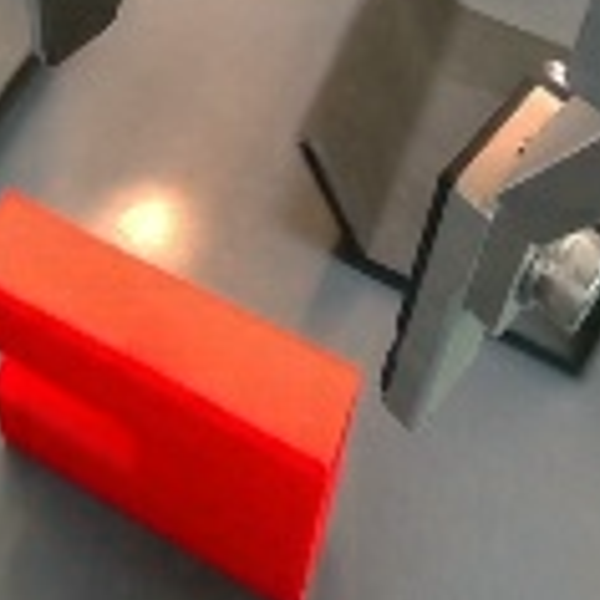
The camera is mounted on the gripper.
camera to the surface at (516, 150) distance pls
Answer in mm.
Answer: 114mm
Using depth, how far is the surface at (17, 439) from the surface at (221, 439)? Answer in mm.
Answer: 83mm
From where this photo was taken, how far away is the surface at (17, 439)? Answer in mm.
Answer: 235mm
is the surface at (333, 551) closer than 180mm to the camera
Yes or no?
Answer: no
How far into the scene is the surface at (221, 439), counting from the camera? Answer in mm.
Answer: 188mm
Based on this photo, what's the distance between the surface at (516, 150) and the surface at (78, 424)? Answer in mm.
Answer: 142mm
